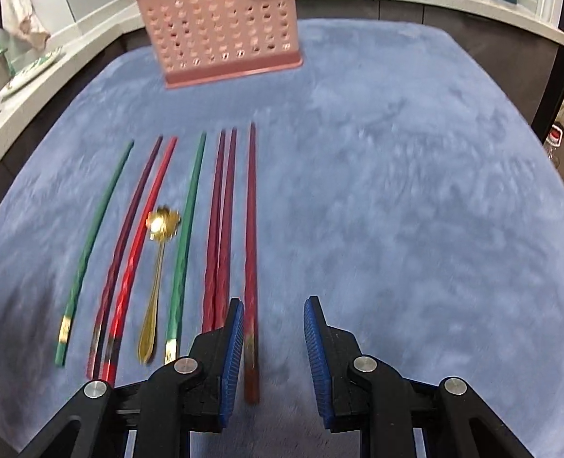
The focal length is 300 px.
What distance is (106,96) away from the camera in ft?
1.279

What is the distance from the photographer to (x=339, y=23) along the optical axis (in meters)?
0.444

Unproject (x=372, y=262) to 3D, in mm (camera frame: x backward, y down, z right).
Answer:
(-188, 21, 59)

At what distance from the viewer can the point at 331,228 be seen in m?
0.207

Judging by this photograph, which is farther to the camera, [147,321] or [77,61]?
[77,61]

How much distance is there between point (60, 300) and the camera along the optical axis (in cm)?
19.6

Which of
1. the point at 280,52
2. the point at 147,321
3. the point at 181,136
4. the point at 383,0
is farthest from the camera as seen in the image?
the point at 383,0

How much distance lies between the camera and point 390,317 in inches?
6.54

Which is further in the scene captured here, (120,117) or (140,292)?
(120,117)

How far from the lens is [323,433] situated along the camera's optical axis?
13.4 cm

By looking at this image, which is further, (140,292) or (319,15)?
(319,15)

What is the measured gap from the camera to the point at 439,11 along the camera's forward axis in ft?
1.776

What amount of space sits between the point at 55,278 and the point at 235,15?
0.332m

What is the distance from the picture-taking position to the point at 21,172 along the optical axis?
0.321 metres

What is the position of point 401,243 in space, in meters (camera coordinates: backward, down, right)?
(-0.193, 0.009, 0.081)

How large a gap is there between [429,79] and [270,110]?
210 millimetres

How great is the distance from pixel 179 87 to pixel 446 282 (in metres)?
0.378

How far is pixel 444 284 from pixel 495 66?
2.861ft

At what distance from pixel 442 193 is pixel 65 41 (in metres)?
0.998

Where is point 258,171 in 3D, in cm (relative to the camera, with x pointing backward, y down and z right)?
(-24.6, -4.7, -1.9)

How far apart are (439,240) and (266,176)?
0.467 ft

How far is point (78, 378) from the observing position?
0.159m

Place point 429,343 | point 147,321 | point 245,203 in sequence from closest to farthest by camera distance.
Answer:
point 429,343 → point 147,321 → point 245,203
